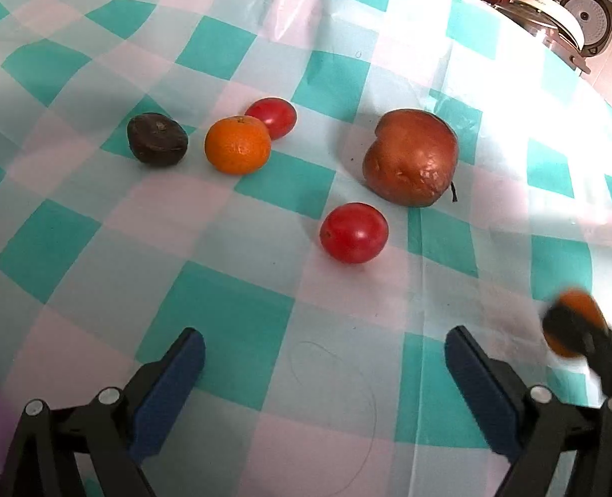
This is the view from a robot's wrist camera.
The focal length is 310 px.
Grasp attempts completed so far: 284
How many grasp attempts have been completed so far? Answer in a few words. 284 grasp attempts
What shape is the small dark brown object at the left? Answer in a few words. Roughly oval
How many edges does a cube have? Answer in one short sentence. A cube has twelve edges.
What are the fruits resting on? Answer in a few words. A checked tablecloth
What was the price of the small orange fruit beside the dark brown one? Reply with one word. Unknown
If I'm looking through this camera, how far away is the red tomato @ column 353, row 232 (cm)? around 14.6 centimeters
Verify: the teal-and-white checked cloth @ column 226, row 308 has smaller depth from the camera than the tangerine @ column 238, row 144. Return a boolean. true
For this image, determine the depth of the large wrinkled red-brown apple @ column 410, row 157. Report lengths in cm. around 17.7 centimeters
